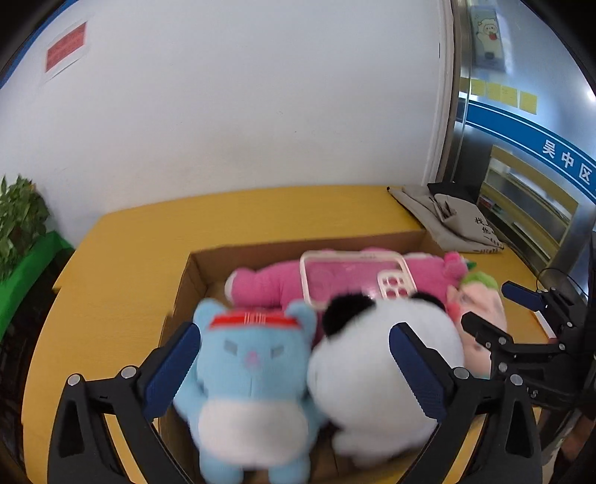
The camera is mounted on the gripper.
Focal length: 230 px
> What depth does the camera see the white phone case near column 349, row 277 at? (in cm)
27.2 cm
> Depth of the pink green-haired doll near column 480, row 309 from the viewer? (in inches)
8.0 in
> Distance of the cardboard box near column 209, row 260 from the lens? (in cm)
35.8 cm
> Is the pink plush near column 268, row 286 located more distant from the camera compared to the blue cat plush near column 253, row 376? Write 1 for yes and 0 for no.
1
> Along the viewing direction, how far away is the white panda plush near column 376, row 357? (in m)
0.156 m
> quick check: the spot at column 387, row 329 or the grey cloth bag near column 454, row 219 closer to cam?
the spot at column 387, row 329
